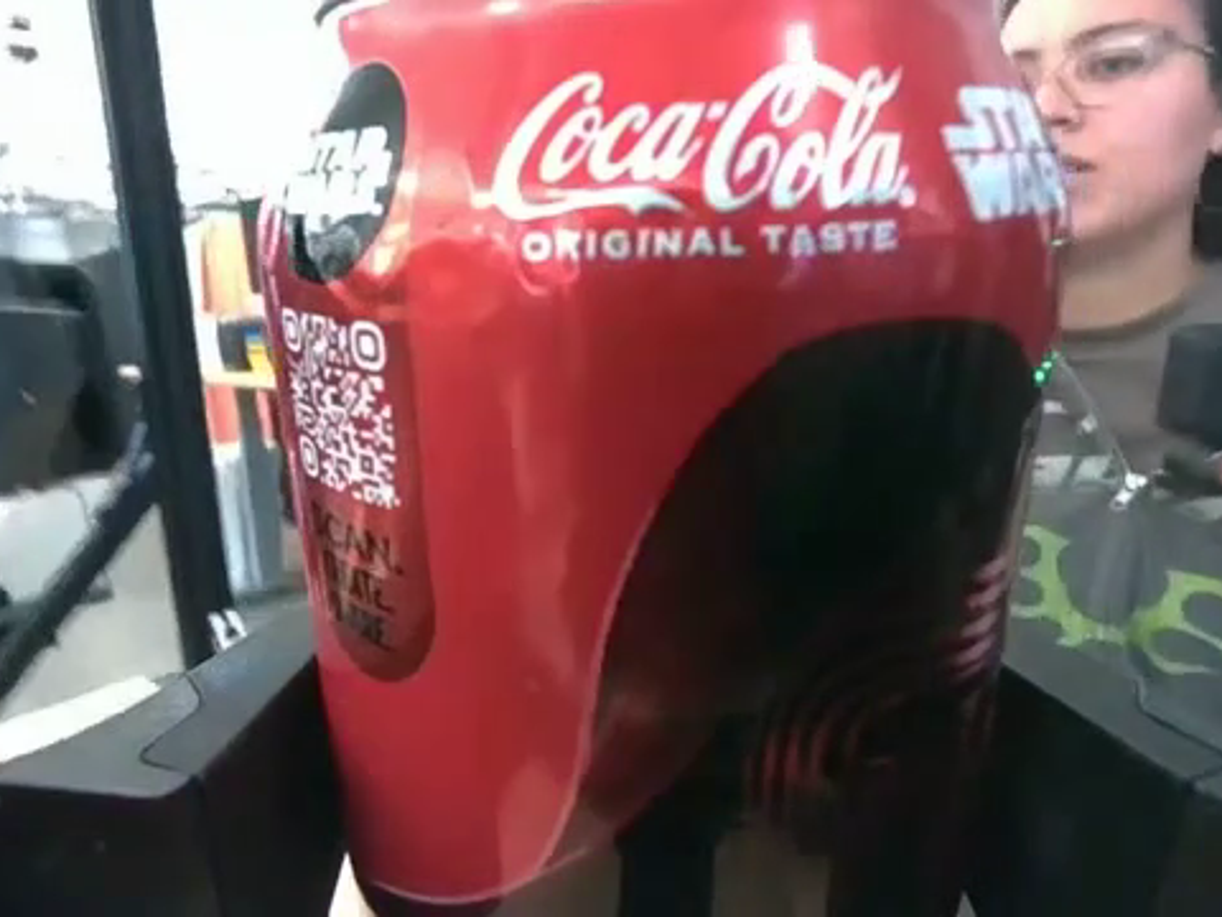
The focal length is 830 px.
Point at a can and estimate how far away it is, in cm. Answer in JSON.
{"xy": [668, 436], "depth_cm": 6.1}
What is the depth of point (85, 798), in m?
0.061
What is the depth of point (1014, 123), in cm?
6.3
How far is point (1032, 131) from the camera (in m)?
0.064
